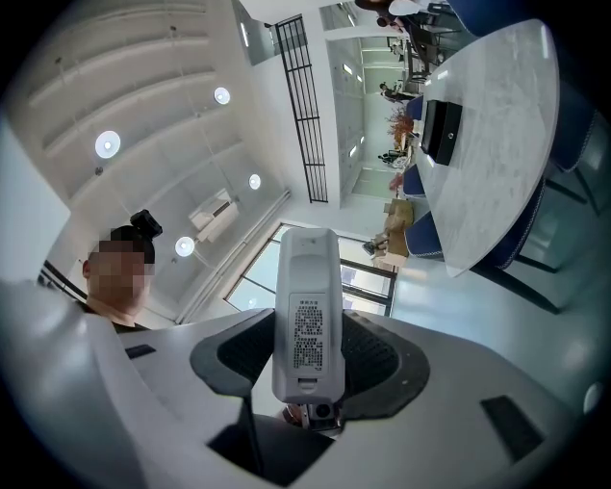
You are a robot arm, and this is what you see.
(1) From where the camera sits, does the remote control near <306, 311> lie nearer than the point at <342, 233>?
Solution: yes
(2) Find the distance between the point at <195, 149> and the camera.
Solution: ~3.21 m
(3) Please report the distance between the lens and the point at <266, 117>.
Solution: ~3.61 m
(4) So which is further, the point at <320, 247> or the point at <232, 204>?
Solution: the point at <232, 204>
